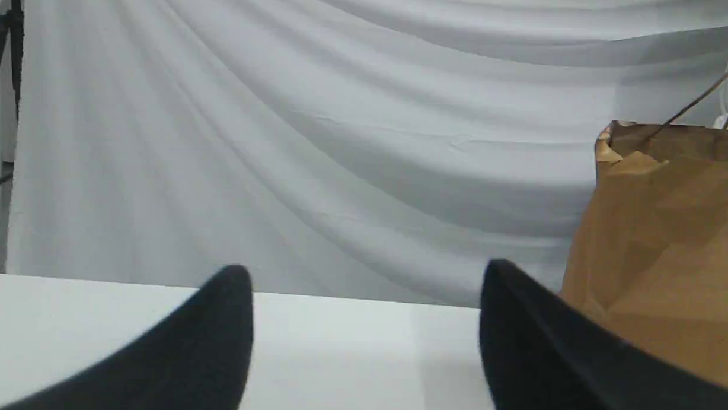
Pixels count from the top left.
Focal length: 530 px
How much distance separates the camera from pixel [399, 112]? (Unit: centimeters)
Its depth is about 119.9 cm.
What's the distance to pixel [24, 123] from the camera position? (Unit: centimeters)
It's about 121.6 cm away.
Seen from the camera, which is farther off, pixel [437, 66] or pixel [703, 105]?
Pixel [437, 66] is further.
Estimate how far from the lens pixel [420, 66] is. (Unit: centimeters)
Its depth is about 118.6 cm.
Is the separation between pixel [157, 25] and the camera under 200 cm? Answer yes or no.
yes
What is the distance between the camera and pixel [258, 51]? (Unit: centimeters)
Around 118.6 cm.
